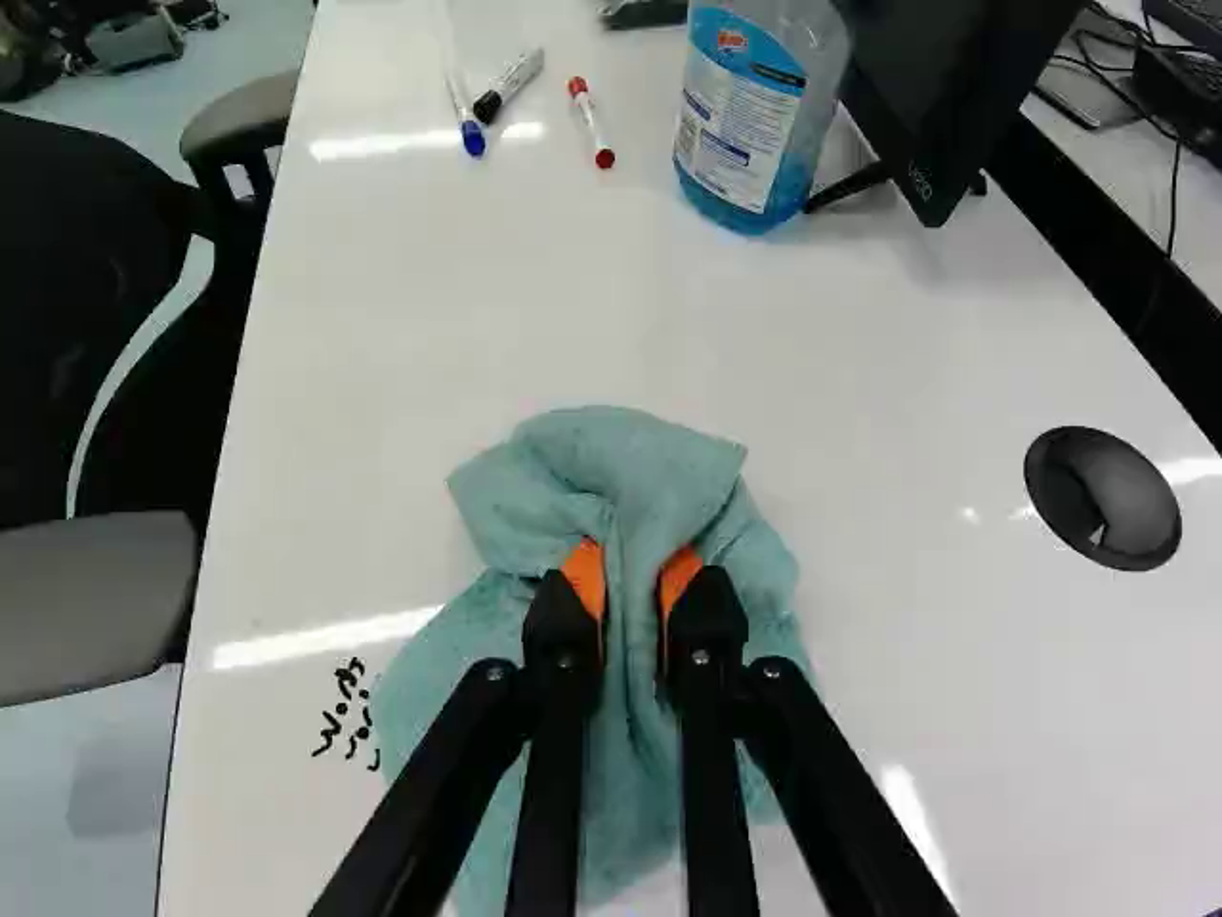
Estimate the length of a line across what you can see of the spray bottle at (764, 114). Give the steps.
True span ≈ 10.2 cm
Opposite edges: (681, 105), (831, 122)
Span in the image = √((831 - 681)² + (122 - 105)²) = 151 px
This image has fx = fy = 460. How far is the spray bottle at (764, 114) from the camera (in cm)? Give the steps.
Distance from the camera = focal length × true span / span in the image = 460 × 10.2 / 151 = 31.1 cm
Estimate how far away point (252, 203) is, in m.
0.582
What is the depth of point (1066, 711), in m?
0.211
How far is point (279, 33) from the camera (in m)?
2.139
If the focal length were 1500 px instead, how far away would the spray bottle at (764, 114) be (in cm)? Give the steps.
Distance from the camera = focal length × true span / span in the image = 1500 × 10.2 / 151 = 101.3 cm
